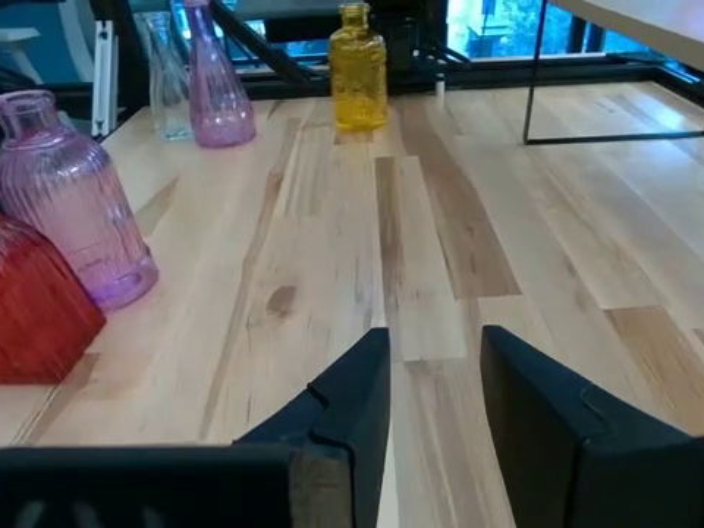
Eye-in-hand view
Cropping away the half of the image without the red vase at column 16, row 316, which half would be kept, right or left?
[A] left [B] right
A
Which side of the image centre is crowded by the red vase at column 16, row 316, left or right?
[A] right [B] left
B
